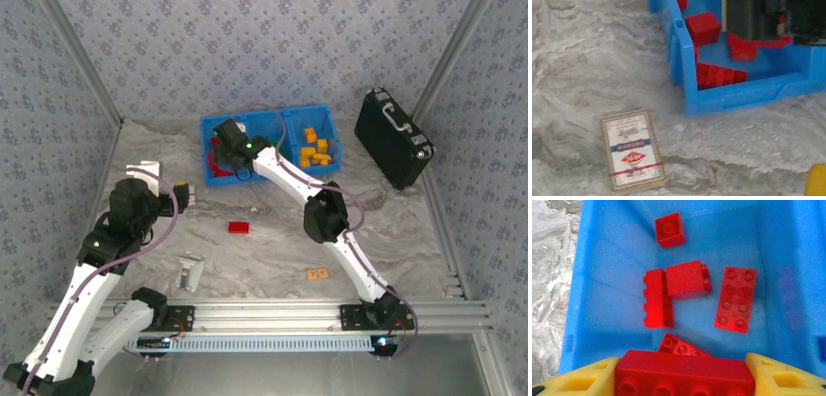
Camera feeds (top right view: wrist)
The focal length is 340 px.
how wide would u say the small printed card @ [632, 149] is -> roughly 5.6 cm
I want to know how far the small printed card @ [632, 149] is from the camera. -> roughly 37.1 cm
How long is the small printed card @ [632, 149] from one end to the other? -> roughly 8.8 cm
